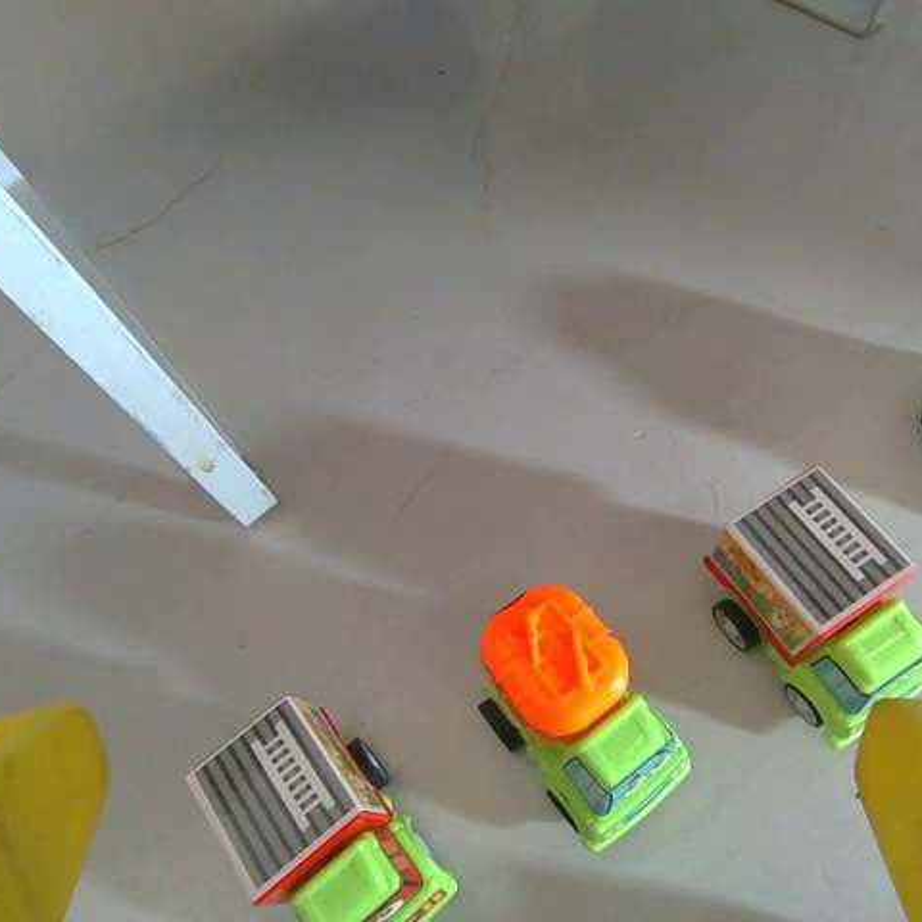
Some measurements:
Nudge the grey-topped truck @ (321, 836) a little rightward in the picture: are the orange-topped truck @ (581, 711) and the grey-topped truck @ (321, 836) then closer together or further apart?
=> closer together
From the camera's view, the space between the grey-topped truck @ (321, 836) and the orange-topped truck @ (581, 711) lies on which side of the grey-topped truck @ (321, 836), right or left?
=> right
